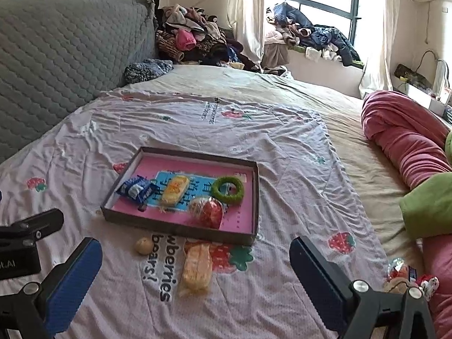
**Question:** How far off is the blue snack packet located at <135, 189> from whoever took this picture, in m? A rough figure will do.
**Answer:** The depth is 0.46 m.

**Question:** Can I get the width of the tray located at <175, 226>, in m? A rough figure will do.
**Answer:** Around 0.32 m, I'd say.

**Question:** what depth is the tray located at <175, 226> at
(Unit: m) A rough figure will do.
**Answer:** Maybe 0.40 m.

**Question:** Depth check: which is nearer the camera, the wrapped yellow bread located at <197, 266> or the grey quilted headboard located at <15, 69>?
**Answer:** The wrapped yellow bread sits closer.

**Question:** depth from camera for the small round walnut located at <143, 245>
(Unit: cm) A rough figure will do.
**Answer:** 37 cm.

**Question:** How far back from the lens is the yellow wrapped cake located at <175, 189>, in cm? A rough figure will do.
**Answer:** I'd estimate 47 cm.

